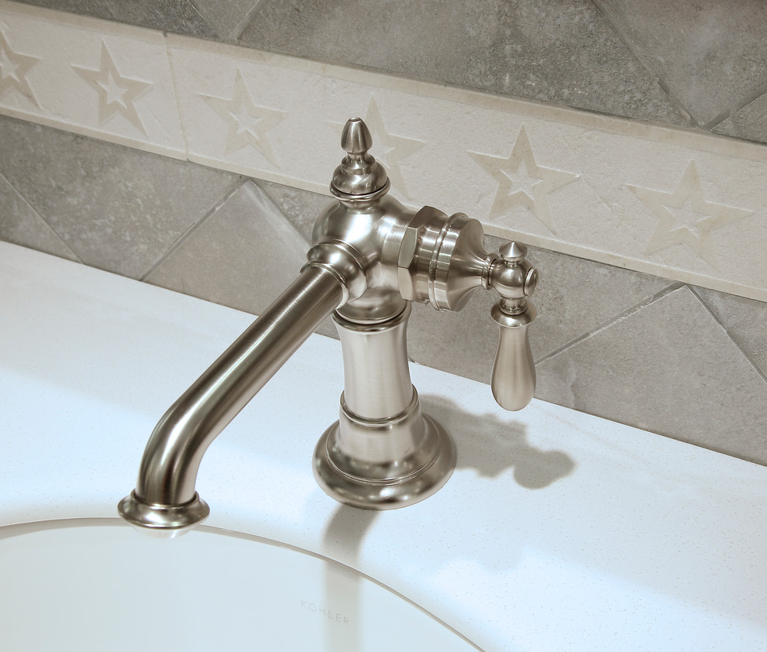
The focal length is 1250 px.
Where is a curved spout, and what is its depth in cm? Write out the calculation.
Pixel: (222, 403)
Opposite edges: (132, 522), (325, 269)
Size in pixels = √((325 − 132)² + (522 − 269)²) = 318 px
Real size ≈ 11.2 cm
Depth = focal length × real size ÷ size in pixels = 1250 × 11.2 ÷ 318 = 44.0 cm
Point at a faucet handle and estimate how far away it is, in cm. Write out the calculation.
Pixel: (514, 327)
Opposite edges: (512, 241), (514, 409)
Size in pixels = √((514 − 512)² + (409 − 241)²) = 168 px
Real size ≈ 6.7 cm
Depth = focal length × real size ÷ size in pixels = 1250 × 6.7 ÷ 168 = 49.9 cm
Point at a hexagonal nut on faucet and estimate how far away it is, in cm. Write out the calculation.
Pixel: (417, 253)
Opposite edges: (407, 300), (428, 206)
Size in pixels = √((428 − 407)² + (300 − 206)²) = 96 px
Real size ≈ 3.8 cm
Depth = focal length × real size ÷ size in pixels = 1250 × 3.8 ÷ 96 = 49.5 cm
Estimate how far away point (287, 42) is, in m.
0.58
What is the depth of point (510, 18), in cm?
52.3
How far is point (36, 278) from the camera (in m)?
0.73
